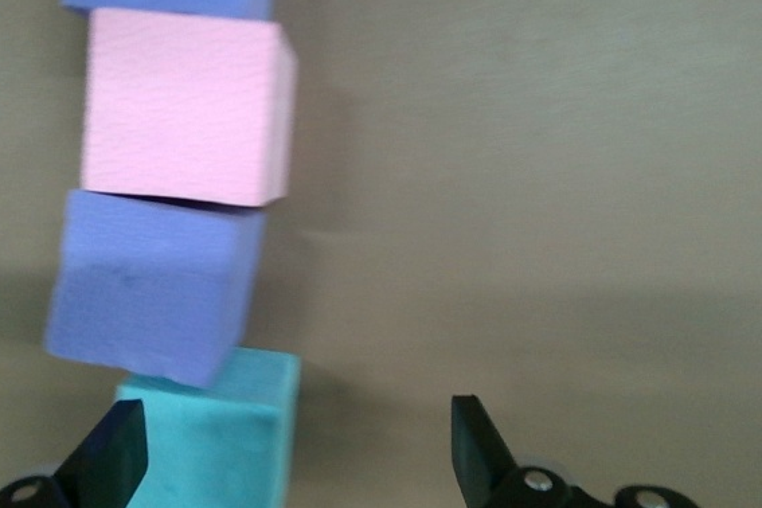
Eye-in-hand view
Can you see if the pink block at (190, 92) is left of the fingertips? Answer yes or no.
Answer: yes
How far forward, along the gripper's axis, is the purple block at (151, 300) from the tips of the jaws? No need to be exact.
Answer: 1 centimeter
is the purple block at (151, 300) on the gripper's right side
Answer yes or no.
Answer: no
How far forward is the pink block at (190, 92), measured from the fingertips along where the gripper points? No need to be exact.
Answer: 1 centimeter
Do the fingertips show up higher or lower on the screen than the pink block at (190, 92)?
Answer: lower
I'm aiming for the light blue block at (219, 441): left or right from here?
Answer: left
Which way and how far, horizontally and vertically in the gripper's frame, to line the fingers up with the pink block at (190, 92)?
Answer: left by 3.5 cm; up by 9.8 cm
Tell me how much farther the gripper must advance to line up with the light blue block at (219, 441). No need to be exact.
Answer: 1 centimeter
